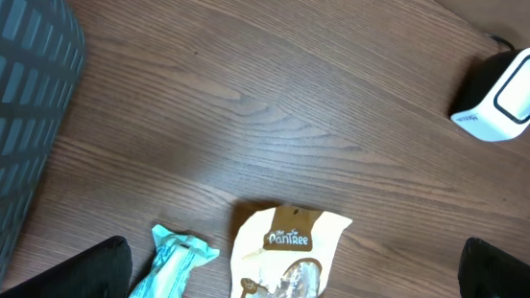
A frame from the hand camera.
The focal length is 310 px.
- Is the green packet at pixel (185, 253) less than 39 centimetres from where the fingers end?
A: No
B: Yes
- B
